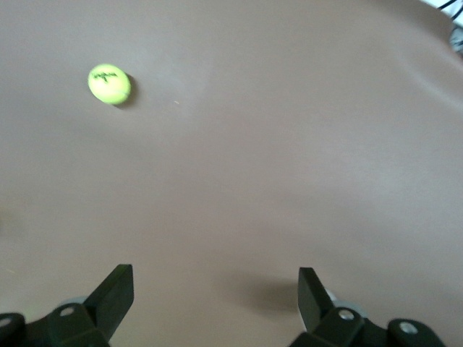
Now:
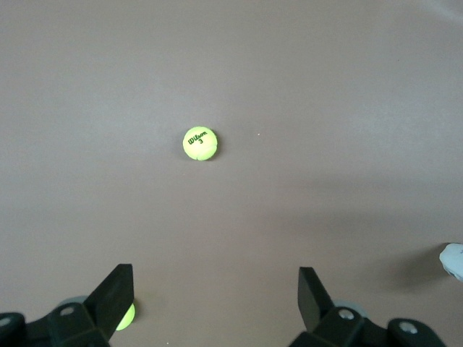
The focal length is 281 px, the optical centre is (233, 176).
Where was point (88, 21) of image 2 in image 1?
out of view
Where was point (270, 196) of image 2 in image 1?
[164, 169]
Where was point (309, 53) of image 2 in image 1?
[260, 41]
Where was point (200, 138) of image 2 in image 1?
[106, 77]
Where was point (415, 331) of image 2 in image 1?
on the gripper
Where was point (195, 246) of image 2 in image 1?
[72, 187]
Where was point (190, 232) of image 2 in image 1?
[72, 171]
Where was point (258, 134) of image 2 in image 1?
[177, 101]
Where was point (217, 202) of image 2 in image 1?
[110, 152]
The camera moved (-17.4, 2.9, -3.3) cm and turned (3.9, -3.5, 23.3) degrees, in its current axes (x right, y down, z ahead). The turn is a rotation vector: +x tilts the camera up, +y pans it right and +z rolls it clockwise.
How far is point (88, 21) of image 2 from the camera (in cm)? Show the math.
Match in image 1: out of view, so can't triangulate
Estimated depth ~ 59.2 cm
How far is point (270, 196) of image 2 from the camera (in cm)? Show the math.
Match in image 1: (164, 169)
Lens distortion: small
With the camera's turn undone = (164, 169) rotated by (-3.9, 3.5, -23.3) degrees = (188, 212)
Parallax in x = 188 - 270 = -82 px
Pixels from centre = 188 - 233 = -45 px
Depth = (focal length * move right - pixels from centre * move ahead) / parallax = (281 * (-17.4) - (-45) * (-3.3)) / (-82) = (-4889.4 - 148.5) / (-82) = -5037.9 / (-82) = 61.4 cm
